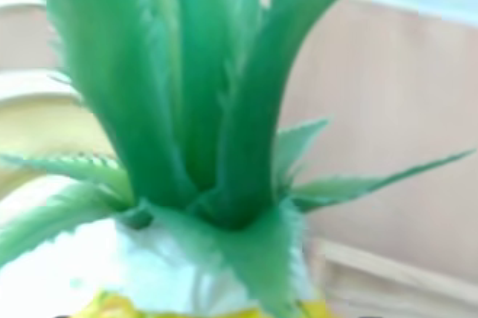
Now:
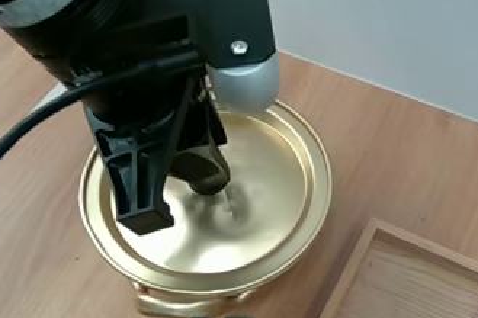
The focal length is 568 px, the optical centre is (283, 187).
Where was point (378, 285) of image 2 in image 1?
out of view
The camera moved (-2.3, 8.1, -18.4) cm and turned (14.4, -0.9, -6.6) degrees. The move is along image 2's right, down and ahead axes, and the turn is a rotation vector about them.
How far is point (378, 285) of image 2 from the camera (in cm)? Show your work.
Match in image 1: out of view, so can't triangulate
Estimated depth ≈ 41.3 cm
